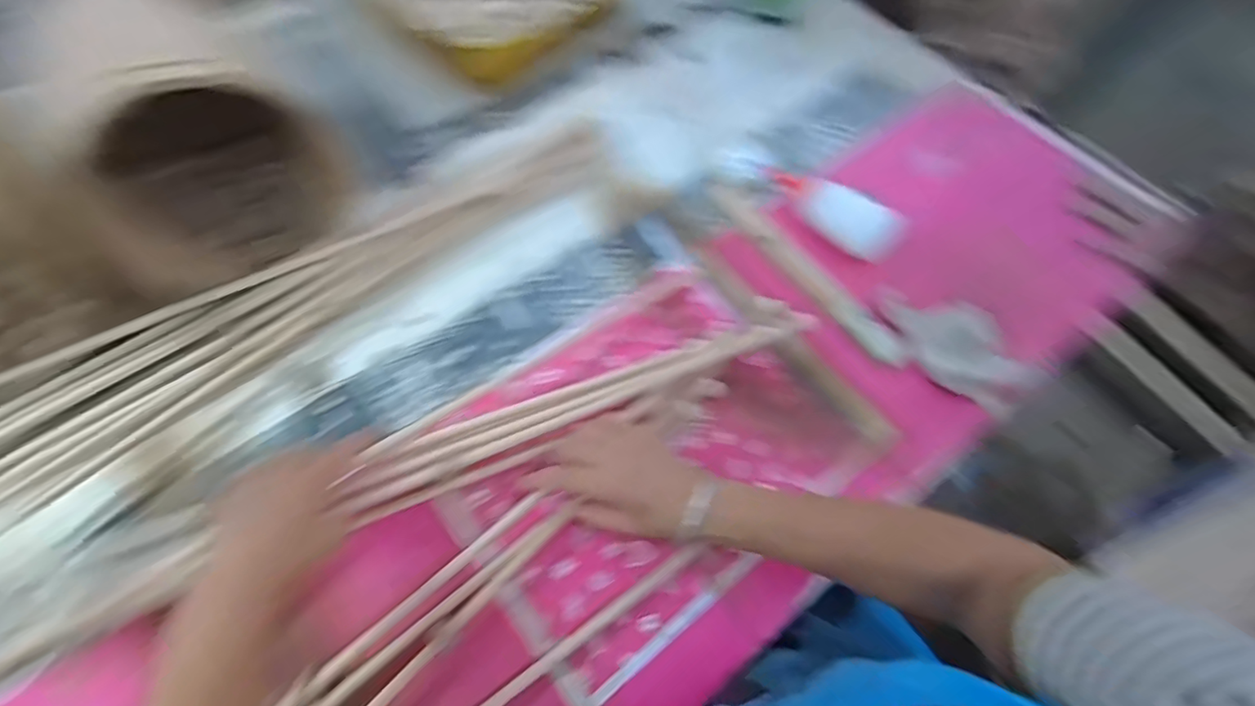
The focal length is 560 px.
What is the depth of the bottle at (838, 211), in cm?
67.2
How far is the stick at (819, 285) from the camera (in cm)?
65.7
